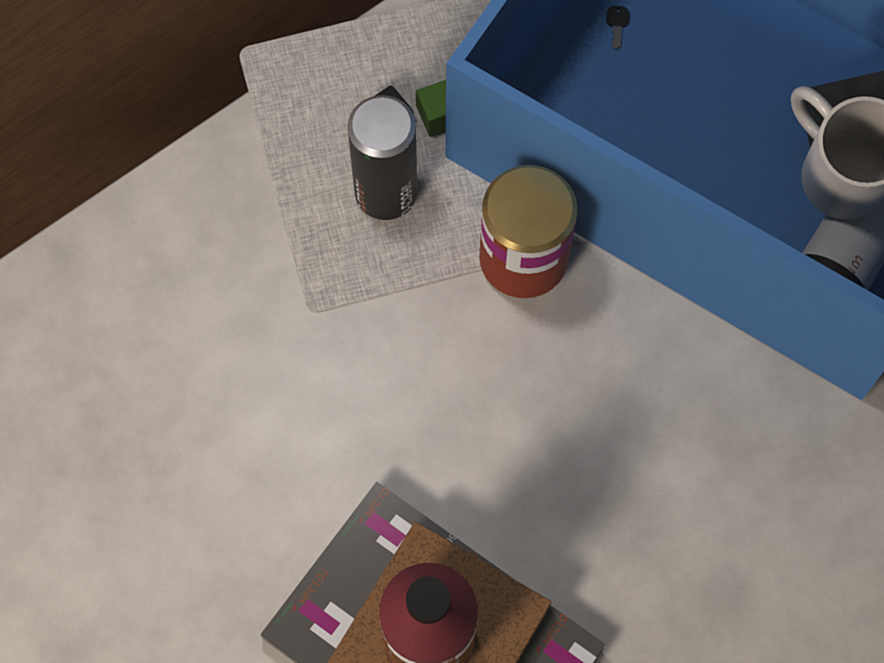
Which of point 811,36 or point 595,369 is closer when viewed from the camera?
point 595,369

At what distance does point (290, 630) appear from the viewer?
1385 millimetres

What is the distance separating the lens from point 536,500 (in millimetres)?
1439

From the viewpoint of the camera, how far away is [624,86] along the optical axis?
1553 mm

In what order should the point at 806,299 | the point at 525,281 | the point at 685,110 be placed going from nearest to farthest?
the point at 806,299, the point at 525,281, the point at 685,110

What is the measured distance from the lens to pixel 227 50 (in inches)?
89.32

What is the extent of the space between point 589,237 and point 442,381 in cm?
17.3

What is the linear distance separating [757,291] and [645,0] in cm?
32.2

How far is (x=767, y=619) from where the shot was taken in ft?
4.619

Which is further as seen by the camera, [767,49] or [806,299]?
[767,49]

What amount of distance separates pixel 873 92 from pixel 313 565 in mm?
602

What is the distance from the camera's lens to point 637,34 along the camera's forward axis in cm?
157.0

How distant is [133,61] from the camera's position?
213.9 cm

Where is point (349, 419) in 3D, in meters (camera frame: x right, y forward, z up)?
(-0.075, 1.460, -0.071)

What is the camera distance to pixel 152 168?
5.027 ft

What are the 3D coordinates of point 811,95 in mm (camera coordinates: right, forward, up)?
(283, 1385, 181)

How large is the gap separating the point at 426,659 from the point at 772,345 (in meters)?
0.421

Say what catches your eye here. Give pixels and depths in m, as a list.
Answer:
- bottle (428,615): 1.208 m
- key (617,23): 1.569 m
